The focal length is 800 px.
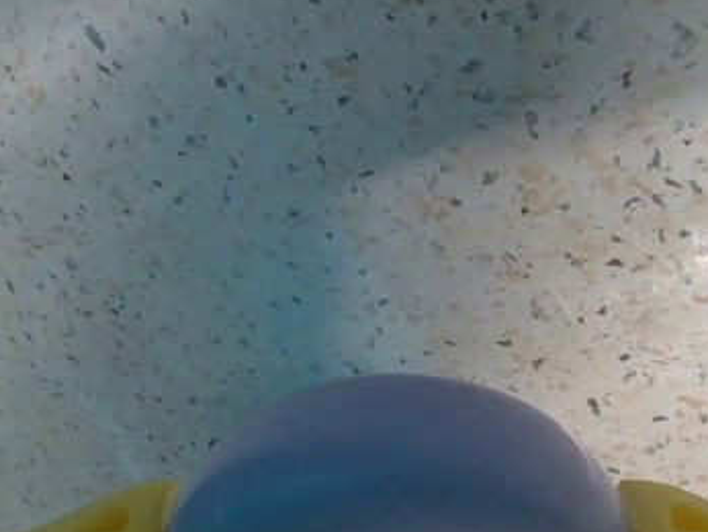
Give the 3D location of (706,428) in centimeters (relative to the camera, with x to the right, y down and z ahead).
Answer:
(6.7, 3.1, 15.0)

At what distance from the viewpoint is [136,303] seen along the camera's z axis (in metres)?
0.208

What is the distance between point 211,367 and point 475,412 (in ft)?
0.469

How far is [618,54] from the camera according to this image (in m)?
0.118

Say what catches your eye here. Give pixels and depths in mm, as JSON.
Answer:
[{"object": "lilac case", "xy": [402, 506], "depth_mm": 67}]

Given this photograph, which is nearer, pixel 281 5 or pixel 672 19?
pixel 672 19

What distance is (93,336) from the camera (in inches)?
8.85

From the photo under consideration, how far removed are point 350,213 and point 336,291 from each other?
0.021m

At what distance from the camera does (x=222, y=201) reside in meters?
0.173

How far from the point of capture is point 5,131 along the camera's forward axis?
0.191m

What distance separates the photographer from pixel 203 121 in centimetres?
16.2

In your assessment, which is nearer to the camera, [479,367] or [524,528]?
[524,528]

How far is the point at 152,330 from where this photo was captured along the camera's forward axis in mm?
211

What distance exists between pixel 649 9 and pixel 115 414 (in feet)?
0.628

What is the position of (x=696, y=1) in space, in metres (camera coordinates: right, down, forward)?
(0.048, -0.037, 0.109)

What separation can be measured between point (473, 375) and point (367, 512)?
0.346ft

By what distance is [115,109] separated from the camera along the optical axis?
0.561 feet

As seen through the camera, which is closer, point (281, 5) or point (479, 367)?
point (281, 5)
